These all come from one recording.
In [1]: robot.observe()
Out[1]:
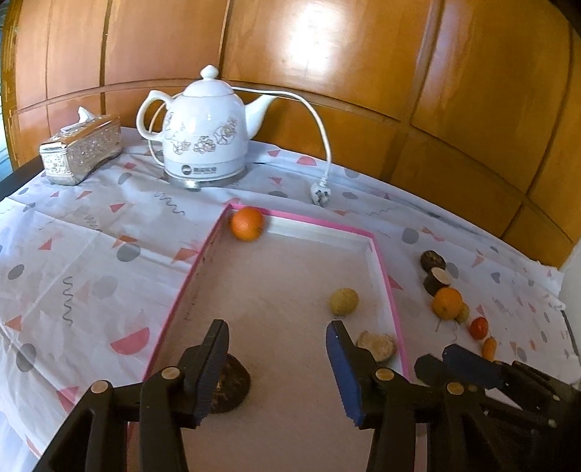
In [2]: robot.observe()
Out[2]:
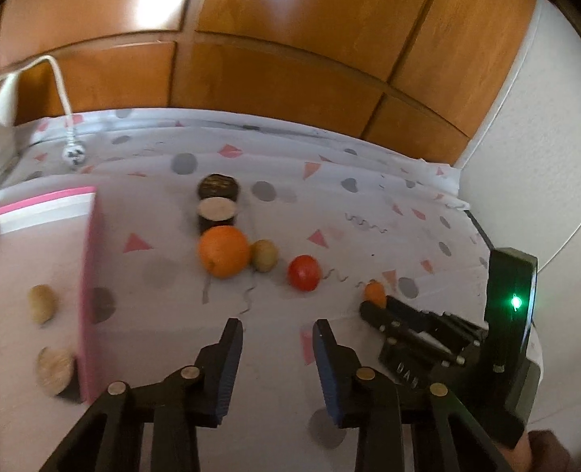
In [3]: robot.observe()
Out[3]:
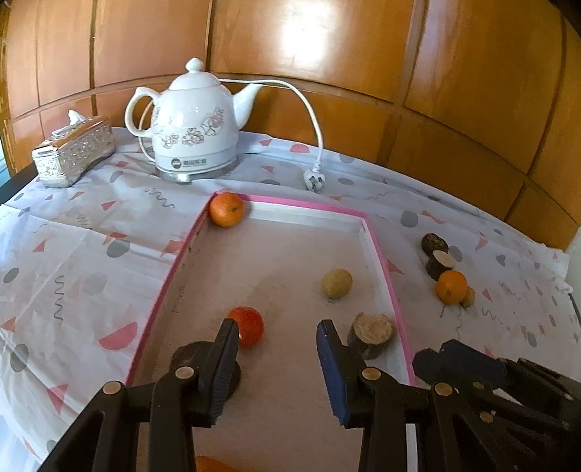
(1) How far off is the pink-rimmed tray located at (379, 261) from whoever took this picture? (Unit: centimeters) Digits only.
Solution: 23.7
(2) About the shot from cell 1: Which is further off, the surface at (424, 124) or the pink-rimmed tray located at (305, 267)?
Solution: surface at (424, 124)
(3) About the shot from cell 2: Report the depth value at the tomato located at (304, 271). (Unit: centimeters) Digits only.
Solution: 20.2
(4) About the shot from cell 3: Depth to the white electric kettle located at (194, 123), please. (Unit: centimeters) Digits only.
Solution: 31.6
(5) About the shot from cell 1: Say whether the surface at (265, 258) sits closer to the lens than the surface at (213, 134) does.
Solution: yes
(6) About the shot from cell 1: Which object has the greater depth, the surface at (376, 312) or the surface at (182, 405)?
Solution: surface at (376, 312)
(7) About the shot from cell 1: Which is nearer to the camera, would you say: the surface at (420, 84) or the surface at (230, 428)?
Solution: surface at (230, 428)
